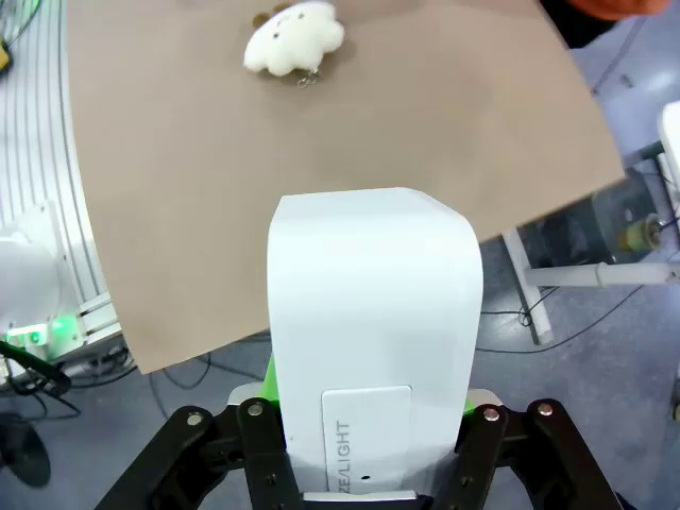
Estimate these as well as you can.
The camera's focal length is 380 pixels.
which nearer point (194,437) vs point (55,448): point (194,437)
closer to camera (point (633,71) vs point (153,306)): point (153,306)
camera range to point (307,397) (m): 0.081
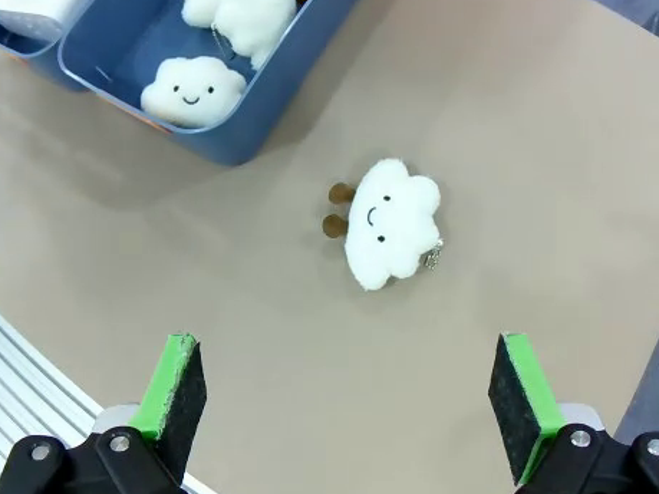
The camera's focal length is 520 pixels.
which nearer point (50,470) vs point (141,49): point (50,470)
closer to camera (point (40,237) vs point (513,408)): point (513,408)
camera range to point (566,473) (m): 0.085
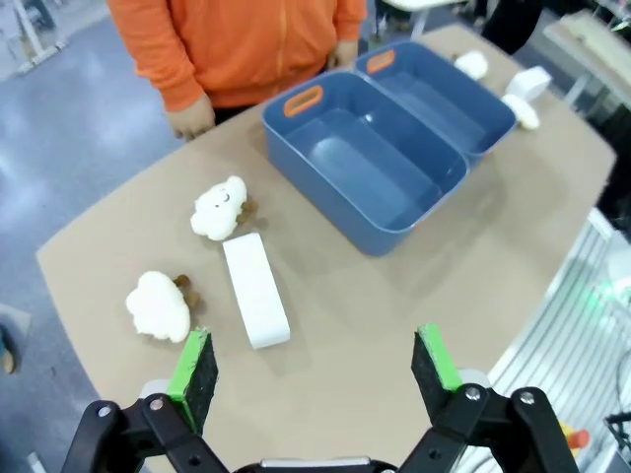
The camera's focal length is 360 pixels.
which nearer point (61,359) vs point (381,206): point (381,206)
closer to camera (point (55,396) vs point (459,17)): point (55,396)
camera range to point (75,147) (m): 1.649
